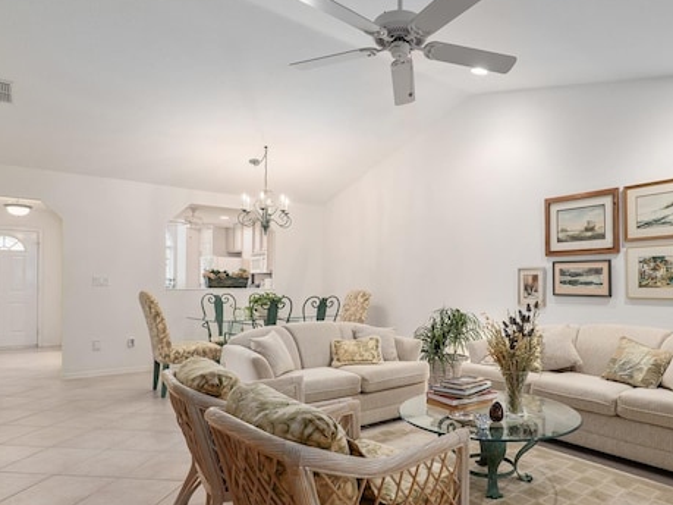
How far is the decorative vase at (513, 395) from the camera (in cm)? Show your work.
Edge pixels: (514, 370), (519, 413)
True size ≈ 26.6 cm
Size in the image = sqrt((519 - 514)^2 + (413 - 370)^2) = 43 px
Focal length ≈ 470 px
Depth = focal length * true size / size in the image = 470 * 26.6 / 43 = 290.7 cm
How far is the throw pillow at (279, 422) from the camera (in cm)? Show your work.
Edge pixels: (227, 397), (350, 452)
True size ≈ 43.8 cm
Size in the image = sqrt((350 - 227)^2 + (452 - 397)^2) = 135 px
Depth = focal length * true size / size in the image = 470 * 43.8 / 135 = 152.5 cm
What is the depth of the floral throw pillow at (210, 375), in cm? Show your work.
Edge pixels: (176, 365), (232, 390)
True size ≈ 27.1 cm
Size in the image = sqrt((232 - 176)^2 + (390 - 365)^2) = 61 px
Depth = focal length * true size / size in the image = 470 * 27.1 / 61 = 208.8 cm
